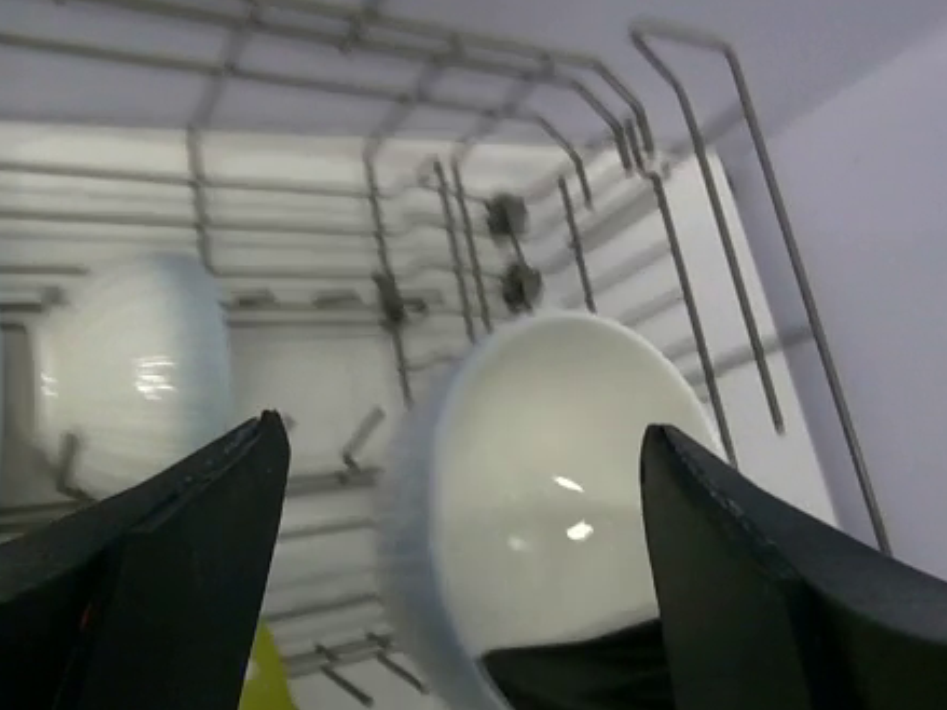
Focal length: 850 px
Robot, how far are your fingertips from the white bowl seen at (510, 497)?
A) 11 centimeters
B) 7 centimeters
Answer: A)
